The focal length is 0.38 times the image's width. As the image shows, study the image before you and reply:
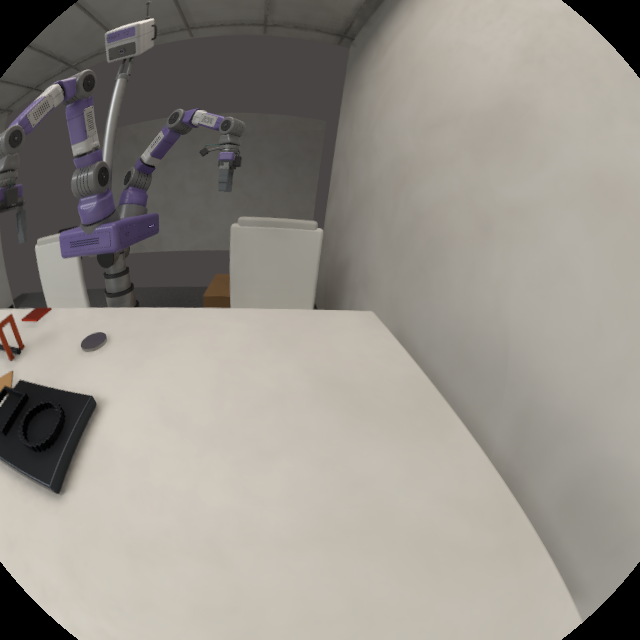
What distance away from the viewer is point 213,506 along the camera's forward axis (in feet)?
0.579

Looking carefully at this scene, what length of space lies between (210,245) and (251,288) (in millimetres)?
3747

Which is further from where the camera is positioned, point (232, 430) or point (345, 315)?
point (345, 315)

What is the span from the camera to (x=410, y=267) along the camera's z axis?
80.9 cm

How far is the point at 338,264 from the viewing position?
160.6cm

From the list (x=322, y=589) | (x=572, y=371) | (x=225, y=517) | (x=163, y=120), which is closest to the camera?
(x=322, y=589)

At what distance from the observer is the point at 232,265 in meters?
1.022

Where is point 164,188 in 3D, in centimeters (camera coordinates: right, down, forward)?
(-289.2, -244.6, 337.6)

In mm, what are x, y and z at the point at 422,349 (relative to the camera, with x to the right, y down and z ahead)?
(337, 97, 742)

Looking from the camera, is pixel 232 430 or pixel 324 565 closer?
pixel 324 565

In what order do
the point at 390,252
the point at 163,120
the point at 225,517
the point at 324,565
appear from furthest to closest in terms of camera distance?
1. the point at 163,120
2. the point at 390,252
3. the point at 225,517
4. the point at 324,565

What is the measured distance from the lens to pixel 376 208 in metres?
1.044

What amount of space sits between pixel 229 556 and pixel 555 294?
61.7cm

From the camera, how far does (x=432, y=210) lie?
0.665 meters

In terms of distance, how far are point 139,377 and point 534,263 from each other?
0.762 meters

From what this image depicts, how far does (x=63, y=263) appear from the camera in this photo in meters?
0.745

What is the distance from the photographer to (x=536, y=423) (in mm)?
319

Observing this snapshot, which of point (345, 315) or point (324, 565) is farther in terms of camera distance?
point (345, 315)

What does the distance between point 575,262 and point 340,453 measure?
1.683 feet

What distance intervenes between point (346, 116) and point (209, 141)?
3.287 meters

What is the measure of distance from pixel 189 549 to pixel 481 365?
64.5 cm

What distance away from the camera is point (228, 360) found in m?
0.392

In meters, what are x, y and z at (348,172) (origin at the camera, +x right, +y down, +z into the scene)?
(0.188, -0.975, 1.385)
